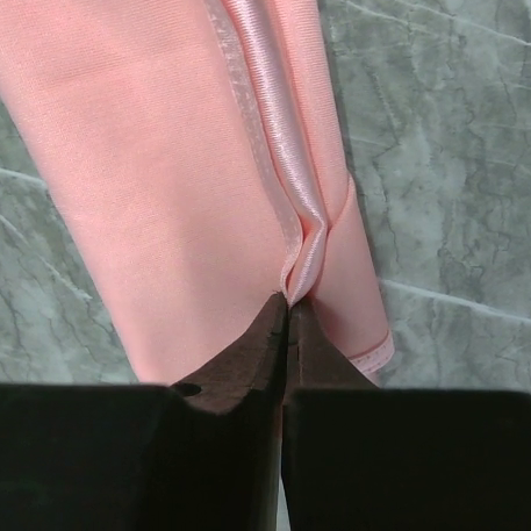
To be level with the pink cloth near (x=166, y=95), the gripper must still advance 2.9 cm.
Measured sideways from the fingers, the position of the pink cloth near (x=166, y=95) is 3.3 cm to the left.
